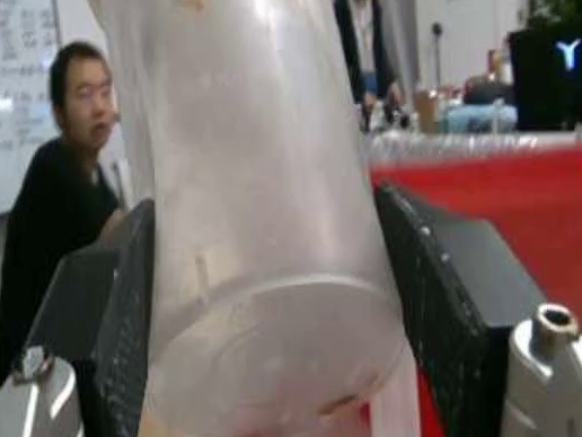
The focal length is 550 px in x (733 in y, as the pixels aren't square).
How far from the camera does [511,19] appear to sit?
557.0cm

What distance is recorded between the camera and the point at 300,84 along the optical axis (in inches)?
4.34

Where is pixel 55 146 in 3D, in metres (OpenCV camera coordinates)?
(-0.764, -0.175, 1.698)

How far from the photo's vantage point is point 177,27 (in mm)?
114

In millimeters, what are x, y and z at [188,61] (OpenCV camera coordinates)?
(-21, -24, 112)

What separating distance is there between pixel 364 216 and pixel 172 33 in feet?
0.163

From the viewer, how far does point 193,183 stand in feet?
0.340

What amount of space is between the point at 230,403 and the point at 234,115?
43 millimetres

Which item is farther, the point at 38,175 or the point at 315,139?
the point at 38,175

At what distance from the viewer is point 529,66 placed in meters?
1.819

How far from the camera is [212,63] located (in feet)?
0.360

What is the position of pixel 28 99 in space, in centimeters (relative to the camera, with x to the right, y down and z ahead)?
(-131.6, -44.4, 259.7)

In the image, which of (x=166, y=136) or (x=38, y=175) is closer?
(x=166, y=136)

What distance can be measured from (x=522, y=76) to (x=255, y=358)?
6.259ft

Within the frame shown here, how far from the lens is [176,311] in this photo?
0.318 ft

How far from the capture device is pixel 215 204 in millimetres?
100

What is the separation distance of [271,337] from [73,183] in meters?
1.702

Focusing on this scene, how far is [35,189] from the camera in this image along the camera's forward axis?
1658 mm

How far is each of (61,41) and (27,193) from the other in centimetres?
134.2

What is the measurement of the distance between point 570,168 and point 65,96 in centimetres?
164.6
